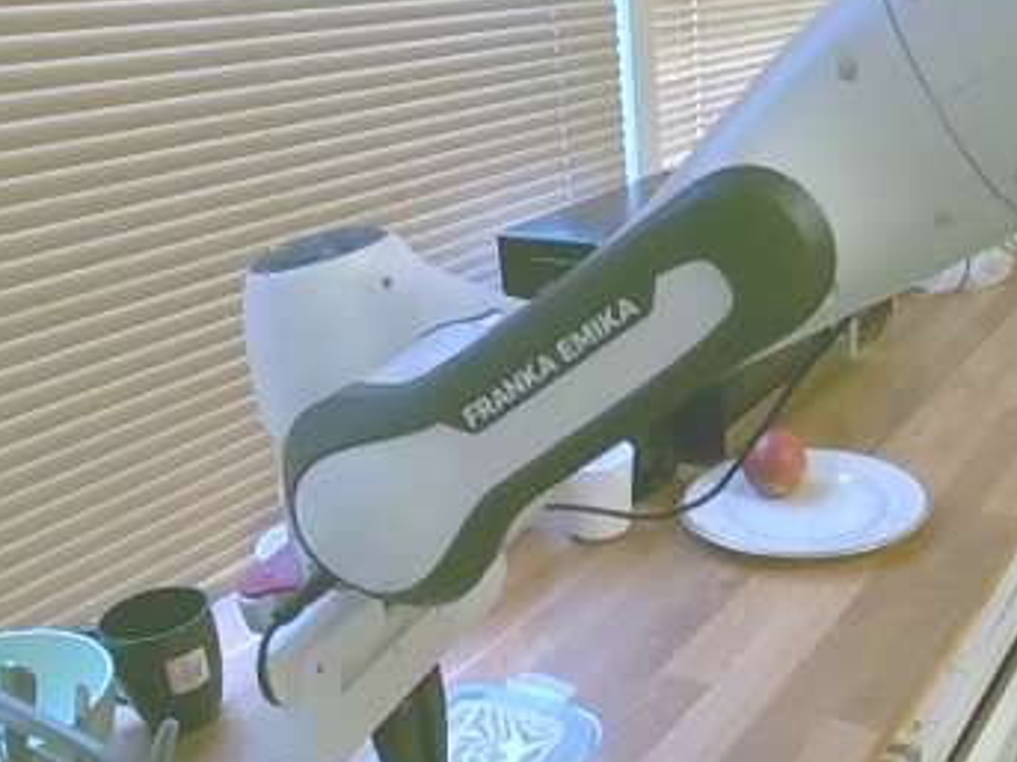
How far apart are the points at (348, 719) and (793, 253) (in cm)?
35.8
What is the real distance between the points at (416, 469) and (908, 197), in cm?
20.9
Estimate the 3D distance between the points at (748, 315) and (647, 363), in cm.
4.1
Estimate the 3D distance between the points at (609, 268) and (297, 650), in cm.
27.9
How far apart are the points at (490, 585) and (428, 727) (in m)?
0.096
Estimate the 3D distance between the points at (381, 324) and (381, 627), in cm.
17.3
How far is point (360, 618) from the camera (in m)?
0.613
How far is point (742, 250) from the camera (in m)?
0.398
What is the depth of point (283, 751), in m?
0.604
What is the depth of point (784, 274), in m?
0.400
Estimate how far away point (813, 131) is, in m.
0.400
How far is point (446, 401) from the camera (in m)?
0.445
